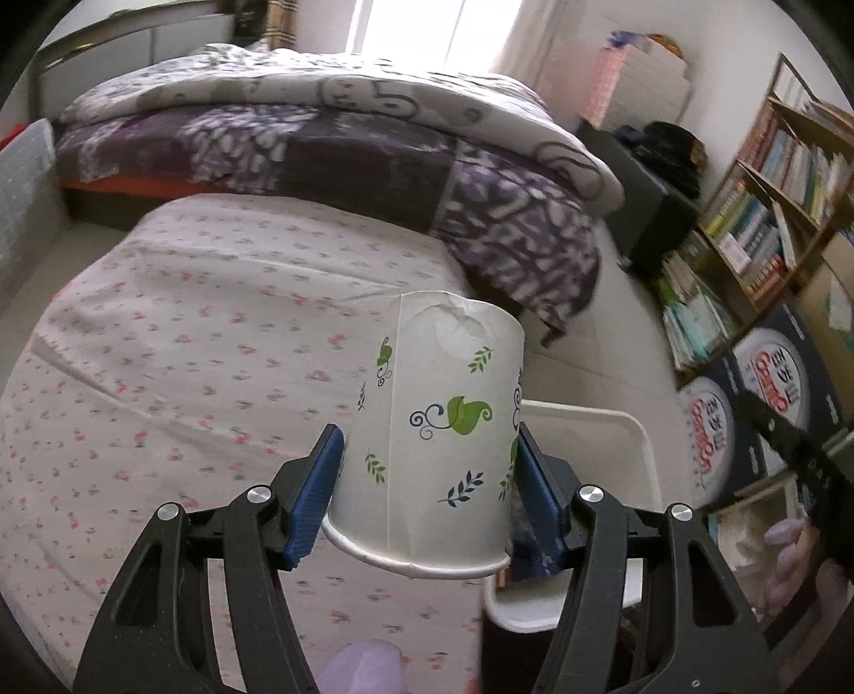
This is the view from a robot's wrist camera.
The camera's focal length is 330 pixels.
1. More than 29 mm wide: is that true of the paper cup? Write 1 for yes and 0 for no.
1
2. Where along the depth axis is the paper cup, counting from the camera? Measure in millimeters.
Approx. 88 mm.
